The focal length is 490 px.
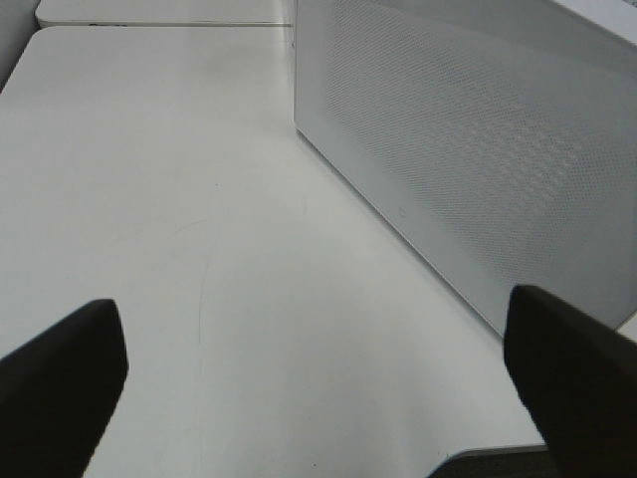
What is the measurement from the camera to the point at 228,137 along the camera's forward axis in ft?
1.768

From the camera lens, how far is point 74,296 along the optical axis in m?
0.402

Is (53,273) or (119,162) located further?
(119,162)

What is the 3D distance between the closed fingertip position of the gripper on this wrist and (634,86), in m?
0.205

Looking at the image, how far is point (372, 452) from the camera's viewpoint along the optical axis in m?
0.334

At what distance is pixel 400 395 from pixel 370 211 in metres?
0.179

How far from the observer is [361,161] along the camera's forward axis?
0.456 meters

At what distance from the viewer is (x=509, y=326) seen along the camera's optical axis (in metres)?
0.121

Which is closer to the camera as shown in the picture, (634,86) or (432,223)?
(634,86)

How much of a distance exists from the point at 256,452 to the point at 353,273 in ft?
0.535

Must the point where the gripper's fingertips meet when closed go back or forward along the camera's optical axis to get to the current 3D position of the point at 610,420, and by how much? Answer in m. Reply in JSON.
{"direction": "back", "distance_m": 0.036}

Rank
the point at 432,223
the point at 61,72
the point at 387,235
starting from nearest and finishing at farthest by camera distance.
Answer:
the point at 432,223, the point at 387,235, the point at 61,72

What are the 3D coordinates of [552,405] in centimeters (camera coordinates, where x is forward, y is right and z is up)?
(10.3, 4.9, -3.9)

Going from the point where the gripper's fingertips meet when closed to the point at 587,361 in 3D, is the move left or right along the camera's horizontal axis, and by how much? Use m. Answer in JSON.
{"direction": "right", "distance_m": 0.049}

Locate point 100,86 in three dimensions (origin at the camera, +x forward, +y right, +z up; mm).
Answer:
(589, -257, 156)

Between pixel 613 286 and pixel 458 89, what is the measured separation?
0.150m

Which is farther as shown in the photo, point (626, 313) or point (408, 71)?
point (408, 71)

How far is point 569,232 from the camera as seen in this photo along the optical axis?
29.3 centimetres

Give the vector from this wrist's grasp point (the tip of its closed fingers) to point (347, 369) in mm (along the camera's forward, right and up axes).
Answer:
(250, 24, -83)

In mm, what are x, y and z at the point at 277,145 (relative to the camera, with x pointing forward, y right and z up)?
(534, -43, 78)

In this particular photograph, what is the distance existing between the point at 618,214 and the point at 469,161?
10.1cm

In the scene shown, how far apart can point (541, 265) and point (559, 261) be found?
1.5 centimetres

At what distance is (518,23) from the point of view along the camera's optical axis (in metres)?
0.267

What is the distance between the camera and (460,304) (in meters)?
0.413

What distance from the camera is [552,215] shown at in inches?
11.74

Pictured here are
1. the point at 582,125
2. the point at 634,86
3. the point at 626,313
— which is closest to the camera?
the point at 634,86

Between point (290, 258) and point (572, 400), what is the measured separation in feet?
1.142
